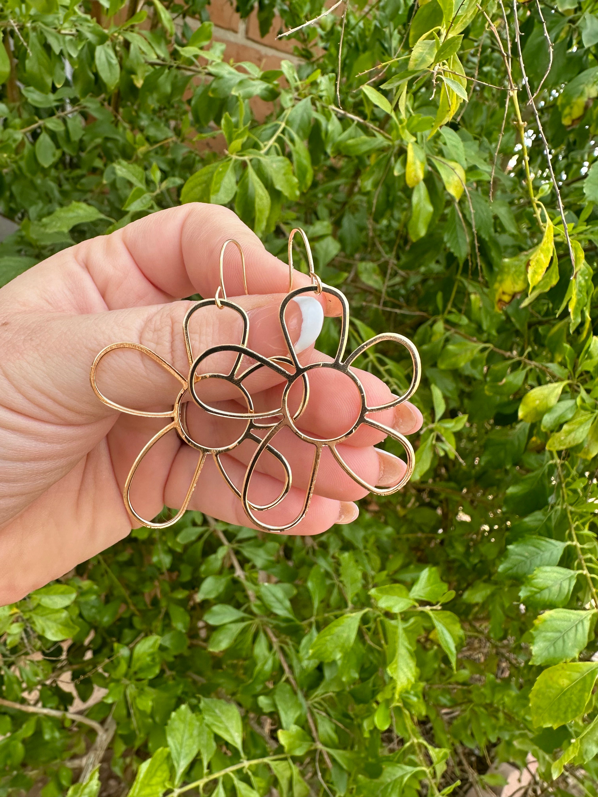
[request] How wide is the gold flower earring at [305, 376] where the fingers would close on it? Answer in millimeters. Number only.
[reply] 54
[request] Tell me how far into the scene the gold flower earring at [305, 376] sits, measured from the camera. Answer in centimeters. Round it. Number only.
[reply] 19
